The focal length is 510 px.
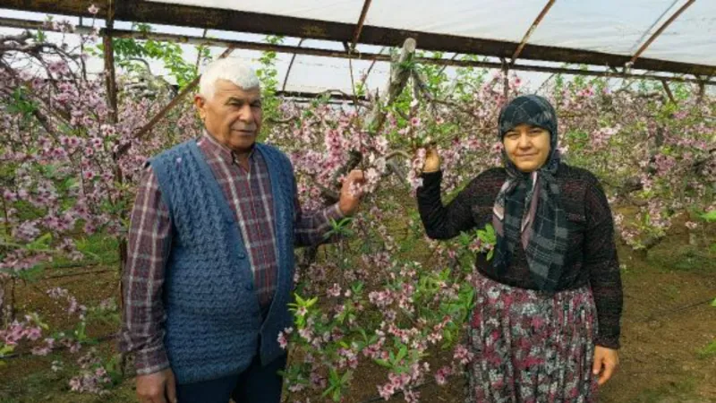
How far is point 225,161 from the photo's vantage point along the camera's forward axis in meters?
2.04

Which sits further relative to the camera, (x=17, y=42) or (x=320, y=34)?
(x=320, y=34)

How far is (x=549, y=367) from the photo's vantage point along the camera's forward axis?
2455 millimetres

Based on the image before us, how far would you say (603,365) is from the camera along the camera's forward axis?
245 centimetres

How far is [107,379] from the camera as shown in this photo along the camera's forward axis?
3338mm

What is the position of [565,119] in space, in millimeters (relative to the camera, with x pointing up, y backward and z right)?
(860, -5336, 2177)

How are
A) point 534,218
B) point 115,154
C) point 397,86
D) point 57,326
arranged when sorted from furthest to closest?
1. point 57,326
2. point 115,154
3. point 397,86
4. point 534,218

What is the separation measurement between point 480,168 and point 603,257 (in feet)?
8.71

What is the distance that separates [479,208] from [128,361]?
10.4ft

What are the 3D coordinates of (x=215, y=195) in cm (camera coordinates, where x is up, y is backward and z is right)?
(2, -195, -55)

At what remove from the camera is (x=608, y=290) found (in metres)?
2.40

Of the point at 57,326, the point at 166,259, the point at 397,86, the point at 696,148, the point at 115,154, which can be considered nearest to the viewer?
the point at 166,259

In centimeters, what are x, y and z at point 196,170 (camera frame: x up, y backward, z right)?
(12, -195, -62)

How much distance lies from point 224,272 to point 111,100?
239 centimetres

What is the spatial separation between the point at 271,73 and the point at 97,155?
2.93m

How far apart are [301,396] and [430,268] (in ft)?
4.53

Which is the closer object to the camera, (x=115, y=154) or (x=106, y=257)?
(x=115, y=154)

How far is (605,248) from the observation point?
237cm

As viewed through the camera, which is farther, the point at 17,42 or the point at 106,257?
the point at 106,257

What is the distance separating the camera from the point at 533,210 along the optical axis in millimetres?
2361

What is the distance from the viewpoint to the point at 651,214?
617cm

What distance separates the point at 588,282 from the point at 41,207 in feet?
9.62

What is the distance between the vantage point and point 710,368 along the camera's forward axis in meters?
4.38
